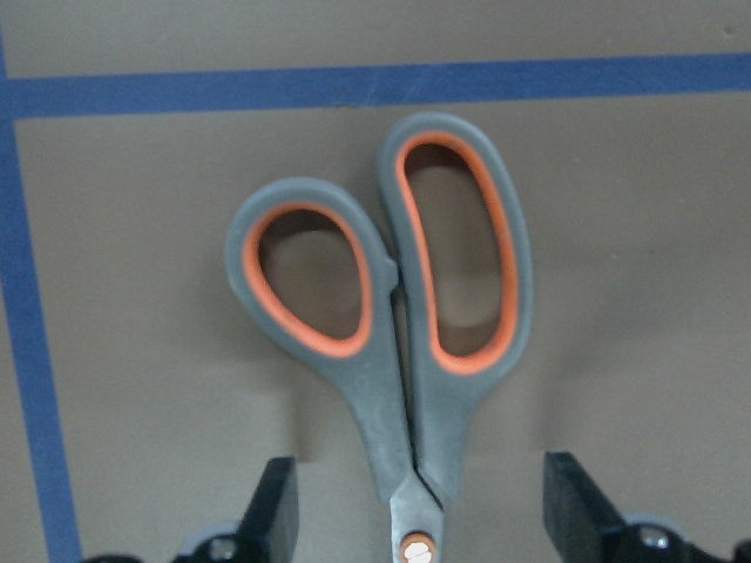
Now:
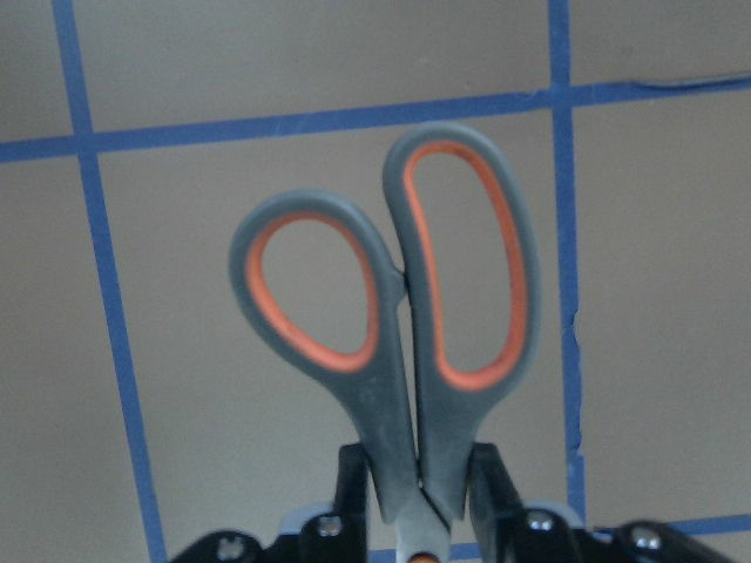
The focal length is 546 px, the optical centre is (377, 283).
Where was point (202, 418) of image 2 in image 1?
out of view
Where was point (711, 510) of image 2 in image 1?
out of view
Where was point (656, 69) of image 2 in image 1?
out of view
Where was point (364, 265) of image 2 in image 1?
moved
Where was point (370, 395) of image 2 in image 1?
moved
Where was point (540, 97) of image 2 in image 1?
out of view
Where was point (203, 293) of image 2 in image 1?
[211, 388]
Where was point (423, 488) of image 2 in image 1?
moved
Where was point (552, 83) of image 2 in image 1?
out of view
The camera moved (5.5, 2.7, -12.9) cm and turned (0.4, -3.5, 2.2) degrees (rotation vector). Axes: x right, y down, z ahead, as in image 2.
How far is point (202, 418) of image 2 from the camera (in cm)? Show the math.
Match in image 1: out of view, so can't triangulate
Depth: about 29.8 cm
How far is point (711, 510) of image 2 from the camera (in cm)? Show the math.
Match in image 1: out of view, so can't triangulate
Depth: about 30.3 cm
